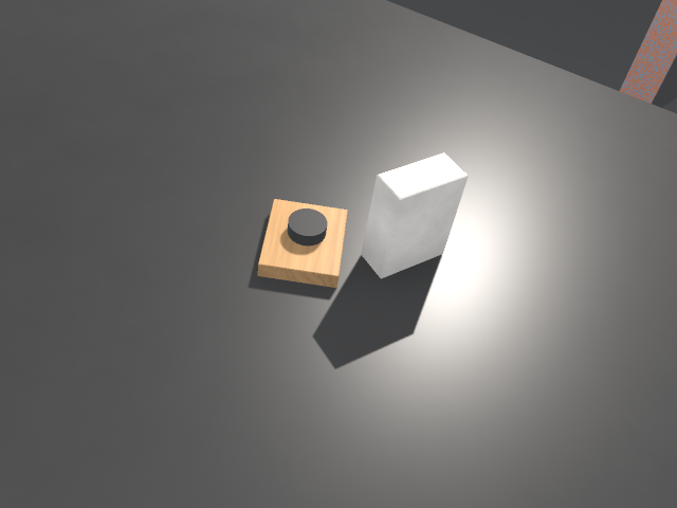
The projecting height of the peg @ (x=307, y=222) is 11 millimeters.
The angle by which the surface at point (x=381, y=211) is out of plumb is 0°.
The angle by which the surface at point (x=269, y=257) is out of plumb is 90°.
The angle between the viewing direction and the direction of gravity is 43°.
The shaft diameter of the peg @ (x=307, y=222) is 32 millimeters.
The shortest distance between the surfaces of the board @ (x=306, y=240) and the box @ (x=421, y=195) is 16 millimeters.
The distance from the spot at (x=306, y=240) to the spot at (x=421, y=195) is 102 millimeters.
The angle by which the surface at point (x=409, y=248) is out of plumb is 0°.
